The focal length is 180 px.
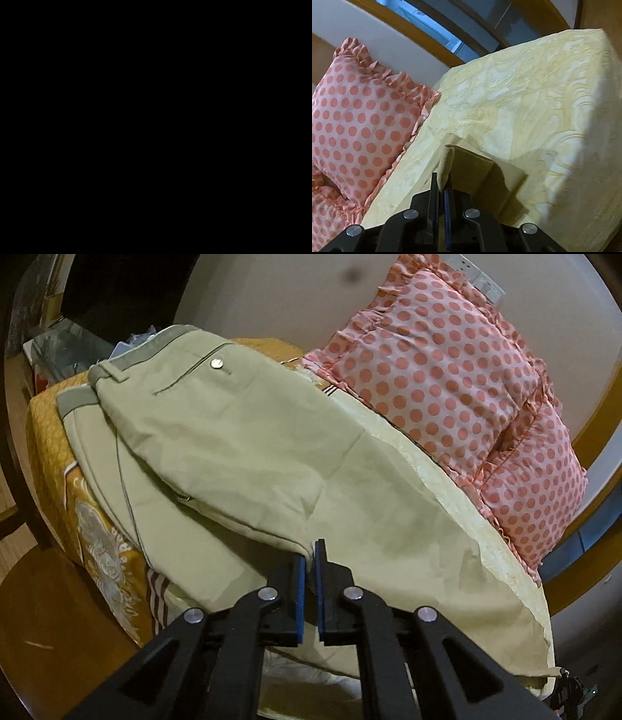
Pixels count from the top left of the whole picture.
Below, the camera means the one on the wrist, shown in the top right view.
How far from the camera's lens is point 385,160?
46.9 centimetres

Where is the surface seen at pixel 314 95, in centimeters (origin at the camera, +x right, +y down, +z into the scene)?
(-50.4, -10.9, 45.2)

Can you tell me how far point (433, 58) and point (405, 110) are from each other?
1.114ft

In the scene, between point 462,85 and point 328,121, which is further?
point 328,121

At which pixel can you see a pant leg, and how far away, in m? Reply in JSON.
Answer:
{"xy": [468, 167], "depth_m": 0.144}

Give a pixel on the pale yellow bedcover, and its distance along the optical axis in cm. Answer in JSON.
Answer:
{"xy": [545, 116], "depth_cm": 15.8}

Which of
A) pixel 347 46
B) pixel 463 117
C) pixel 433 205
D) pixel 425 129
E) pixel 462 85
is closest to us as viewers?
pixel 433 205

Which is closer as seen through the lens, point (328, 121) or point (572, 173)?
point (572, 173)

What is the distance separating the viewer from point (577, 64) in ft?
0.498

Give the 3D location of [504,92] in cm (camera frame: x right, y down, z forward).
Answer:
(4.9, -4.3, 23.4)

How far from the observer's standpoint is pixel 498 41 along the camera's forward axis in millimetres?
1264

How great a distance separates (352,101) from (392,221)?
1.626 ft

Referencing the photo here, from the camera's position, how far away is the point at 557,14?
1.141m

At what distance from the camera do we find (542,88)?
0.595 feet

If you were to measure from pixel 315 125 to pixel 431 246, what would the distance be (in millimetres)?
580

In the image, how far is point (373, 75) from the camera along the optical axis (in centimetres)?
51.4

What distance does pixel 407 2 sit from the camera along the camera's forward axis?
1.942 metres

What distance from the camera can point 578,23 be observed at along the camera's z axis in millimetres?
1264

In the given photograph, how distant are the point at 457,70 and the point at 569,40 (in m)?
0.332
